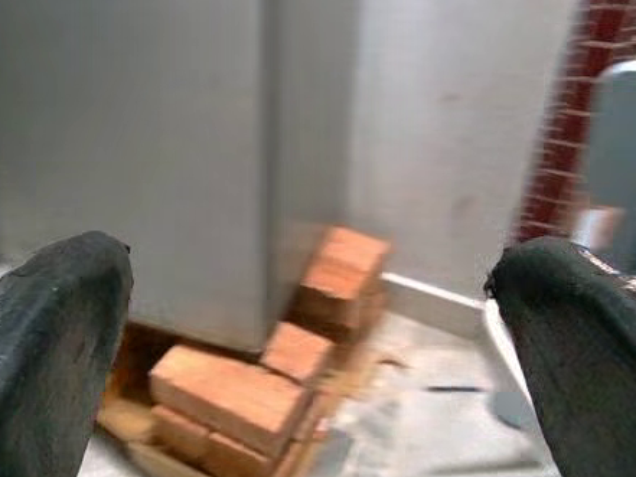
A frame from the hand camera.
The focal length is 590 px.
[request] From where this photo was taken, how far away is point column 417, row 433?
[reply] 103.0 cm
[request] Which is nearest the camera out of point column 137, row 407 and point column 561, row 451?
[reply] point column 561, row 451
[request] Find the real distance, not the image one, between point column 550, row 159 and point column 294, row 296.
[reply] 47.2 cm
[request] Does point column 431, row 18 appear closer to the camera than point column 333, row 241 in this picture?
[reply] yes
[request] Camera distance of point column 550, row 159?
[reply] 96.2 cm
